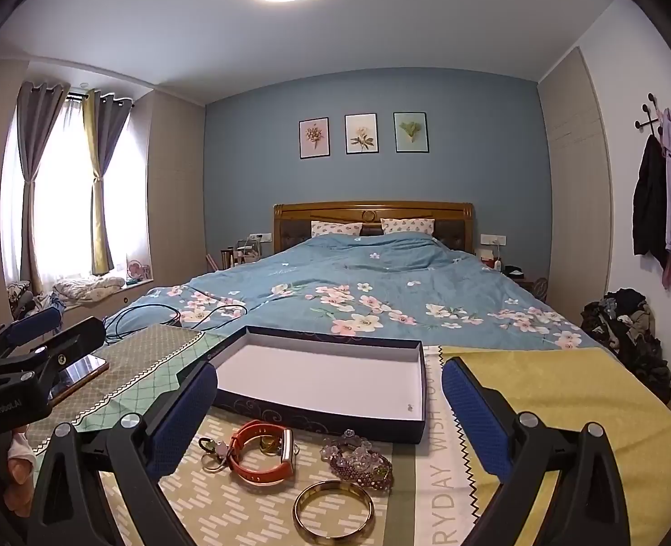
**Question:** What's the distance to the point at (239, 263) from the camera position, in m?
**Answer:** The point at (239, 263) sits about 2.6 meters away.

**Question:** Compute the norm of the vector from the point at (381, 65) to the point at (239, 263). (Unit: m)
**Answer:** Around 2.4 meters.

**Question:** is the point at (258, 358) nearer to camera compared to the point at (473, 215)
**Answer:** yep

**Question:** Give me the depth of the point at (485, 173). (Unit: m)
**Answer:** Roughly 2.1 meters.

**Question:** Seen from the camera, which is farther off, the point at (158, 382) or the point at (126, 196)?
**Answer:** The point at (126, 196) is further.

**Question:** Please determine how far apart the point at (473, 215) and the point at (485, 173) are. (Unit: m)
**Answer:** Looks like 0.4 meters.

